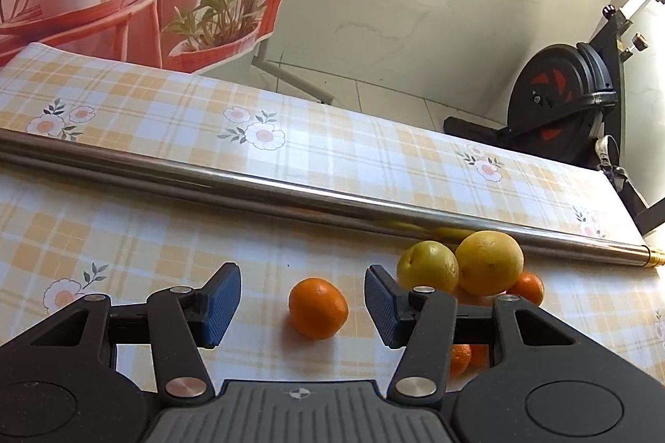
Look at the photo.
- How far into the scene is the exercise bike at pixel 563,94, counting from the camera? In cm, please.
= 102.8
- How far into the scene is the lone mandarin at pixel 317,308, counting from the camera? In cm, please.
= 22.6
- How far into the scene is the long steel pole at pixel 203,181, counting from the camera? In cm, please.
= 27.8
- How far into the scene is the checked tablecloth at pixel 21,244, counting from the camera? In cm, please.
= 22.2
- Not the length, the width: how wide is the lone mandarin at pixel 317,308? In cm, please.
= 4.0
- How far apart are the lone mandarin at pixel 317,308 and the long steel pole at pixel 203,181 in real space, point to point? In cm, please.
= 12.2
